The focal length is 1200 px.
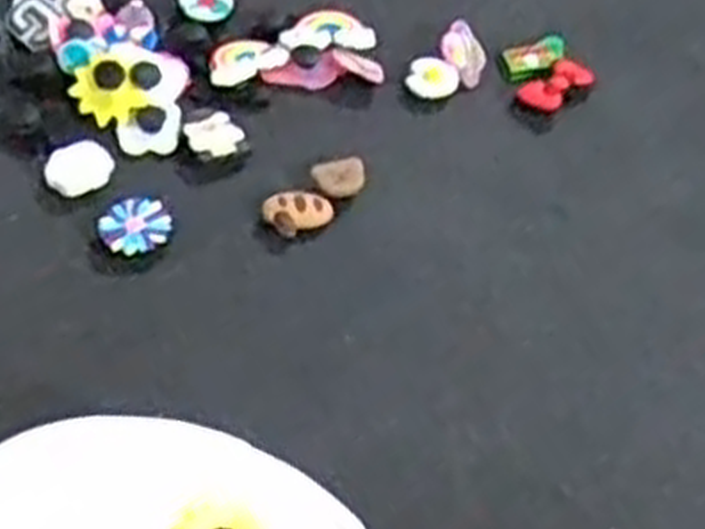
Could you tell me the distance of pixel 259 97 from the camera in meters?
0.482

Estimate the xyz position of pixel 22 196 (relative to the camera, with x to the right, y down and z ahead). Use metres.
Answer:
(-0.120, -0.024, 0.451)

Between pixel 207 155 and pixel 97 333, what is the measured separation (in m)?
0.085

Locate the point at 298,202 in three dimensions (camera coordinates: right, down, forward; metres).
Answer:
(-0.019, -0.022, 0.441)

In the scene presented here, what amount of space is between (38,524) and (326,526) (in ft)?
0.223

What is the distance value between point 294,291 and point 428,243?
56 mm

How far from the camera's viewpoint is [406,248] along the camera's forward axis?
0.443 metres

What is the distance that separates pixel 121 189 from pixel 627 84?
21.2 cm

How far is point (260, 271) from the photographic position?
0.429 metres

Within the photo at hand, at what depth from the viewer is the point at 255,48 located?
0.495m

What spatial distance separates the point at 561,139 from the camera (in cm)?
48.4

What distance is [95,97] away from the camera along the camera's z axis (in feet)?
1.536

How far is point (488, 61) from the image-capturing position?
19.85 inches

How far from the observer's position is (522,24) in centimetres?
53.0

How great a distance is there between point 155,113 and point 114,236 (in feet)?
0.213

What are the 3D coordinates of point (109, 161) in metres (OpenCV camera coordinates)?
(-0.089, -0.038, 0.453)

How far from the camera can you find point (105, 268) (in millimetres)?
427

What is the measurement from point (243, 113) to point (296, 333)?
106 millimetres
